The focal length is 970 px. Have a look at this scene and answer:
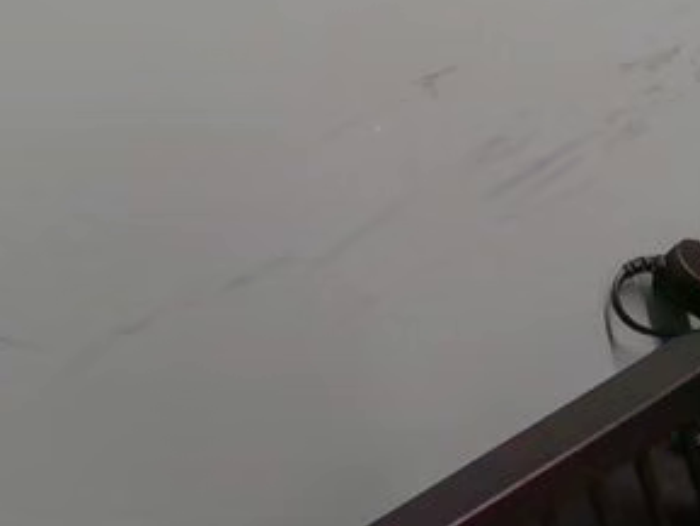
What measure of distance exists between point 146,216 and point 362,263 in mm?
100

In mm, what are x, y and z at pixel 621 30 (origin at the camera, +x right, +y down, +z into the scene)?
(130, -112, 474)

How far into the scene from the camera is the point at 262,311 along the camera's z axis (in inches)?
16.41

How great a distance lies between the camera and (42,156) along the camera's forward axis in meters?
0.370

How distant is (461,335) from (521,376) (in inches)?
1.71

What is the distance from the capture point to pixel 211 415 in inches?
16.34

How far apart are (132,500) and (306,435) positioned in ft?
0.272

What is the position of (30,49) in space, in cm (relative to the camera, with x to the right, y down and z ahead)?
(-12.2, -8.1, 36.1)

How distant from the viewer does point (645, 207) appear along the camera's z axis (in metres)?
0.498

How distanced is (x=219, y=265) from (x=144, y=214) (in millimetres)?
39

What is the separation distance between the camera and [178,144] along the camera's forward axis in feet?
1.282

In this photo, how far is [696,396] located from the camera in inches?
15.45

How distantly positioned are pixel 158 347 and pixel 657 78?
10.96 inches

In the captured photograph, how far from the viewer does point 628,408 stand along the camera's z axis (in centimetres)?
38.9

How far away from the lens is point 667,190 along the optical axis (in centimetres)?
50.2

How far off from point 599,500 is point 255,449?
148 mm

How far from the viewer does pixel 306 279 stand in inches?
16.67

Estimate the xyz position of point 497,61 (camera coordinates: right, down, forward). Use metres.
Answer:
(0.067, -0.092, 0.447)
